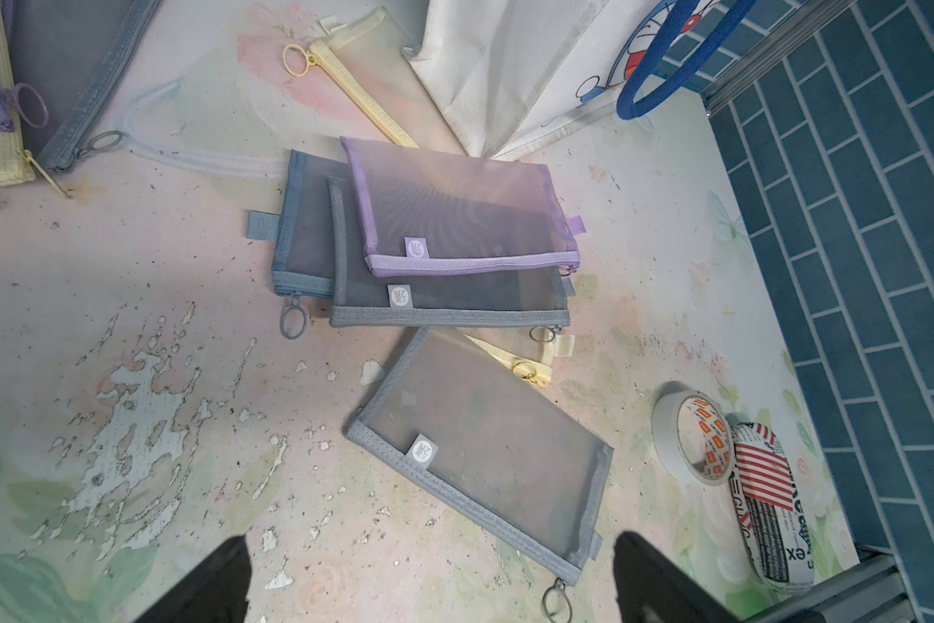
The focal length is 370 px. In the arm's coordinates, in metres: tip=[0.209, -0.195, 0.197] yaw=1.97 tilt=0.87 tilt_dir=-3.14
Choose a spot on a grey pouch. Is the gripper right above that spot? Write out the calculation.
Grey pouch: at (482, 455)
Going straight down, the gripper lands at: (320, 489)
Offset right in the image ≈ 0.130 m
Offset up in the image ≈ 0.020 m
Image right, in the arm's axes = (cos(yaw), sin(yaw)) = (cos(1.97), sin(1.97)) = (-0.389, 0.921)
Image up, in the arm's axes = (-sin(yaw), cos(yaw)) = (-0.921, -0.389)
Move = offset right × image right + offset up × image up = 0.130 × (-0.389, 0.921) + 0.020 × (-0.921, -0.389) = (-0.069, 0.112) m
Goal = tip + move = (0.209, -0.195) + (-0.069, 0.112) = (0.140, -0.083) m
Length of the move = √((-0.069)² + 0.112²) = 0.132 m
Lined up (within 0.02 m)? 0.132 ≥ 0.02, so no
